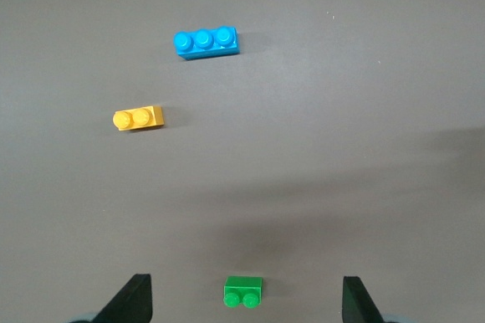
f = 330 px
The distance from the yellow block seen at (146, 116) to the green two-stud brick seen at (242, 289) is 32.1 centimetres.
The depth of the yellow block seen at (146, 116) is 50.0 centimetres.
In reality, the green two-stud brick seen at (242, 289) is 4.4 centimetres wide.
